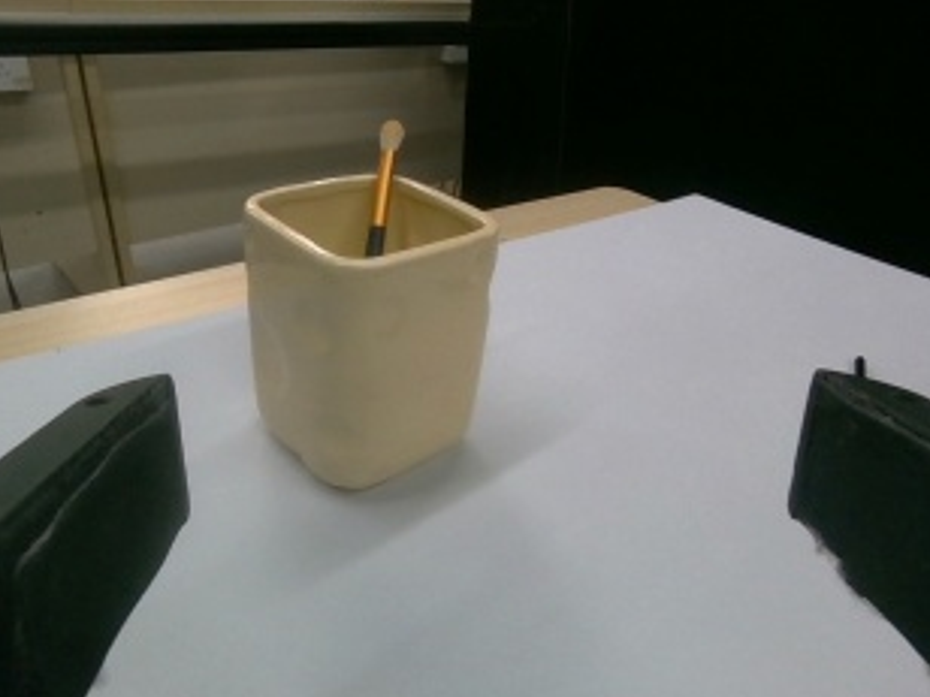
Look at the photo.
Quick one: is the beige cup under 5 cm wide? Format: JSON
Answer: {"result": false}
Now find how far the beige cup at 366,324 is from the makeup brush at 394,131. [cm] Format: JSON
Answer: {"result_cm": 11.1}
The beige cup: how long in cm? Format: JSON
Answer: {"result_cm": 13.7}
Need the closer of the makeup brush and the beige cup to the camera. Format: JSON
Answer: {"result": "beige cup"}
